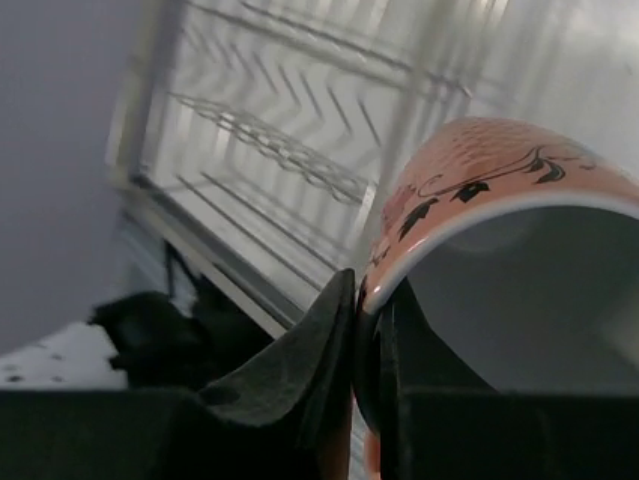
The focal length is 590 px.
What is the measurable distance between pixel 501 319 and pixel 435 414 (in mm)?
152

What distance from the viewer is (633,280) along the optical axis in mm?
144

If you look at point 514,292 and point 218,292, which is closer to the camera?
point 514,292

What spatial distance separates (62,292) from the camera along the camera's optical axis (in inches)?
31.03

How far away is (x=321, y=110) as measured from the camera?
0.517 metres

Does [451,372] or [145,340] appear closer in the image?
[451,372]

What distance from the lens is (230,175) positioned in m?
0.616

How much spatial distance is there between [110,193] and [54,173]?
2.87 inches

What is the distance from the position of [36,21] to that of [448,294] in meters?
0.596

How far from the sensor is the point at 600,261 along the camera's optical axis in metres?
0.157

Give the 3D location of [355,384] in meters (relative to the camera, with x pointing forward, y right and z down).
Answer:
(0.114, 0.007, 0.028)

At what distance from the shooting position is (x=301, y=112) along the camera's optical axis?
536 mm

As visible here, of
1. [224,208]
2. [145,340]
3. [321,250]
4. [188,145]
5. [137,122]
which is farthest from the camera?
[137,122]

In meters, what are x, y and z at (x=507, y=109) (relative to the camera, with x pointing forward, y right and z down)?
(0.385, 0.128, -0.089)

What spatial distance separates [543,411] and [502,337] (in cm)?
14.7

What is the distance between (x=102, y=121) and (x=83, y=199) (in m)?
0.100

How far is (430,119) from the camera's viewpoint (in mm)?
432

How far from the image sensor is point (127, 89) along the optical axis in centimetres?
68.8

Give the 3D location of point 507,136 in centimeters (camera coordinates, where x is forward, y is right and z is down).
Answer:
(15.0, 5.0, -2.7)

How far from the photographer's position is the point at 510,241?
189 mm

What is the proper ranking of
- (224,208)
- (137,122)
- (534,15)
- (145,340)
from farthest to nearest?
(137,122), (224,208), (145,340), (534,15)

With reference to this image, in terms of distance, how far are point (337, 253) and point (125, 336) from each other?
0.179 m

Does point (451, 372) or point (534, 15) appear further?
point (534, 15)
